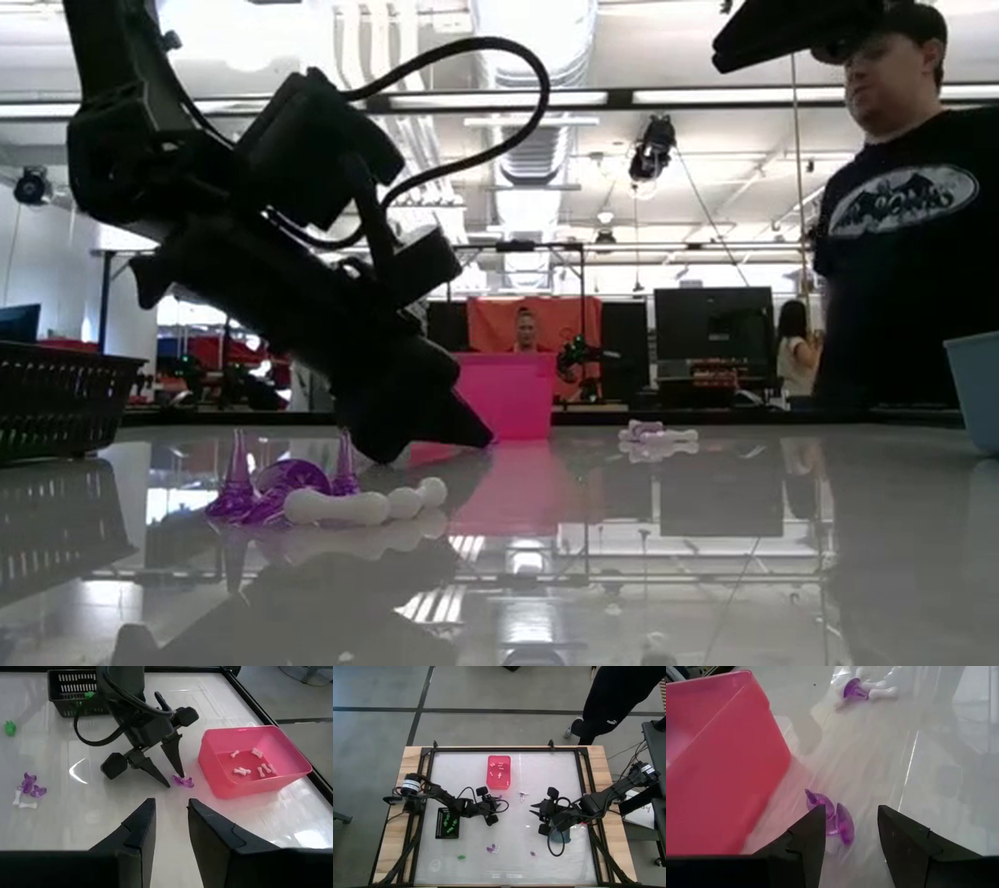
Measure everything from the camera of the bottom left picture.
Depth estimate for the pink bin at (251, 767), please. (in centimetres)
43.3 centimetres
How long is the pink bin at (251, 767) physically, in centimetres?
20.0 centimetres
